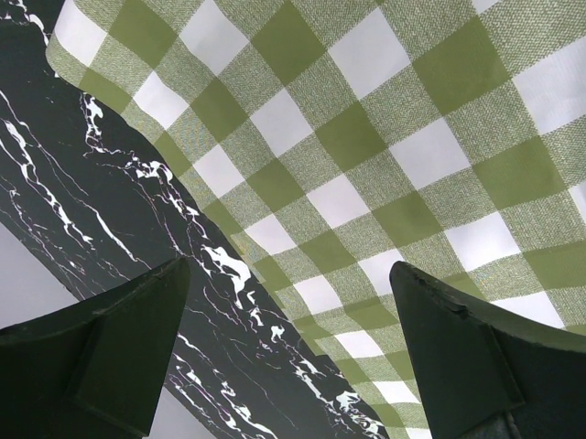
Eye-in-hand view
From where this photo was taken, how far away is pixel (x=334, y=375) in mm? Digits only. Answer: 265
From where this photo was taken, how far away is pixel (x=569, y=246) in mm? Digits only. Answer: 145
From where this photo was taken, how far away is pixel (x=493, y=230) in mm? Digits only. Answer: 156
From where this photo was taken, how far away is pixel (x=496, y=231) in mm? Digits only. Answer: 155
From where this photo was taken, how far away is pixel (x=210, y=269) in mm? Digits only. Answer: 258
From where this photo was taken, how far away is pixel (x=213, y=321) in mm? Digits only. Answer: 294
Measure pixel (x=179, y=280) to pixel (x=213, y=321), straight line. [mm] Digits only. Answer: 170
